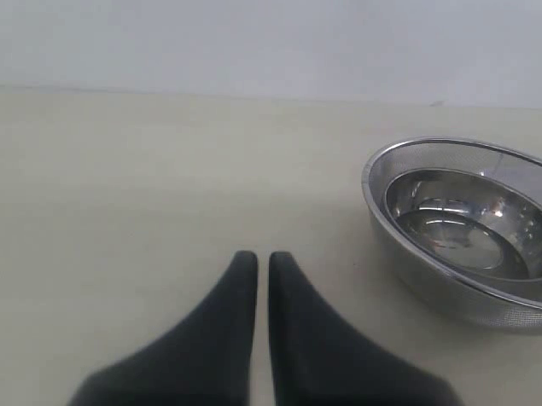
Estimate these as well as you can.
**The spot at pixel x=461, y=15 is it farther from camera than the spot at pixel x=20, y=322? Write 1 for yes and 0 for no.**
1

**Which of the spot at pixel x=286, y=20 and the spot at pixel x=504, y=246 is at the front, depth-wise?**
the spot at pixel x=504, y=246

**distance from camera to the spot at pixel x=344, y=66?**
64.2 centimeters

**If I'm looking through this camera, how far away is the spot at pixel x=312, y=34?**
60.7 centimeters

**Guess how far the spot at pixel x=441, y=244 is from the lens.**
37.6 centimeters

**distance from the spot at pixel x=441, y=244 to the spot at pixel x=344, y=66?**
36.4 centimeters

